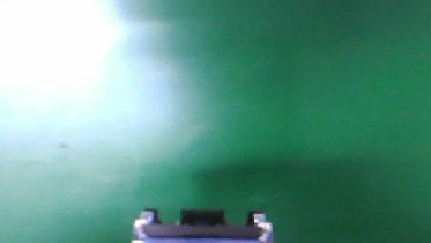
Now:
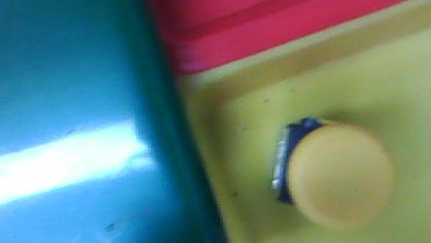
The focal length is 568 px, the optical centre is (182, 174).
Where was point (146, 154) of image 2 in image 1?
out of view
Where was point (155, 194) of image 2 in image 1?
out of view
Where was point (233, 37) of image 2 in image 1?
out of view
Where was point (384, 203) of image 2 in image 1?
out of view
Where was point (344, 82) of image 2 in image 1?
out of view
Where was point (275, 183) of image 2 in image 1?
out of view
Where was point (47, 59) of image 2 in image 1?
out of view
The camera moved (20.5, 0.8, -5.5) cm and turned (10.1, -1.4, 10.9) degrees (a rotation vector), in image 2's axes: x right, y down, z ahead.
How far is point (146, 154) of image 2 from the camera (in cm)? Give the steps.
Same point in image 1: out of view, so can't triangulate
Estimated depth ≈ 21.0 cm
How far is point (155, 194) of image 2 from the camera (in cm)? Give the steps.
Same point in image 1: out of view, so can't triangulate
Estimated depth ≈ 21.1 cm
